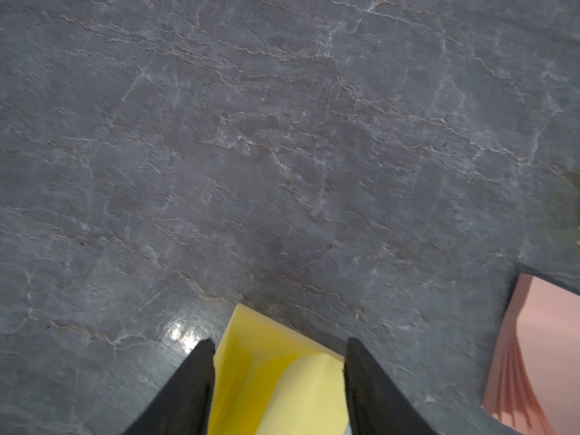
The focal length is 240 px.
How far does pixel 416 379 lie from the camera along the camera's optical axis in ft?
0.478

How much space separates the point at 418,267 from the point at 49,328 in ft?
0.707

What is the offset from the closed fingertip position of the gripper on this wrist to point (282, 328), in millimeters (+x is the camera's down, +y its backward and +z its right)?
(8, -40, 2)

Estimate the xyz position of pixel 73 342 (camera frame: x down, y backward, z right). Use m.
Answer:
(0.066, -0.130, -0.122)

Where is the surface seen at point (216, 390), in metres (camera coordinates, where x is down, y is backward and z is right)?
(0.070, -0.105, -0.033)

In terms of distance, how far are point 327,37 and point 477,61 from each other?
102 millimetres

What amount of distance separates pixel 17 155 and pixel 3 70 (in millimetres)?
54

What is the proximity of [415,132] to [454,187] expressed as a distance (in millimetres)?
40

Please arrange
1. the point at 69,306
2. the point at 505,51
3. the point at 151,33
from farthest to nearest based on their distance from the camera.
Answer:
the point at 505,51
the point at 151,33
the point at 69,306

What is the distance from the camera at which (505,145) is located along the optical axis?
0.166 m

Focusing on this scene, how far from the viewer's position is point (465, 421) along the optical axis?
147 millimetres

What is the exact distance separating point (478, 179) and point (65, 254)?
25.4 cm

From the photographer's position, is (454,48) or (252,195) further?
(454,48)

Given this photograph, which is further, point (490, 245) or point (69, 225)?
point (490, 245)

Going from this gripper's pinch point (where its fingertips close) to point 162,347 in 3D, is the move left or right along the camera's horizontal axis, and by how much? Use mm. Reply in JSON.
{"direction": "left", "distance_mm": 66}

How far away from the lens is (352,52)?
163 mm

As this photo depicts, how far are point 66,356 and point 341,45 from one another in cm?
24.1

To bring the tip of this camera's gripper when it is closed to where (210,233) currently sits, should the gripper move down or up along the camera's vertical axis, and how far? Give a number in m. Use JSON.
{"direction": "up", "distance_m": 0.040}

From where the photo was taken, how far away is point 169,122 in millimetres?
147

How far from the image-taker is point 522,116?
0.170 m

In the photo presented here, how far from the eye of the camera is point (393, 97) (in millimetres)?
162

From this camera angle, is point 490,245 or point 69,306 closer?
point 69,306

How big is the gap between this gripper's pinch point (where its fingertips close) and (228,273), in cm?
5.8

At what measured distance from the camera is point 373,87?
0.162 meters

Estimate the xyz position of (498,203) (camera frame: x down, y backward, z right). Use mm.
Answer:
(-8, -162, 129)

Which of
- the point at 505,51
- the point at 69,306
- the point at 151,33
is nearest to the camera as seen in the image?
the point at 69,306

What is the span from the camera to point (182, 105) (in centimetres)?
14.9
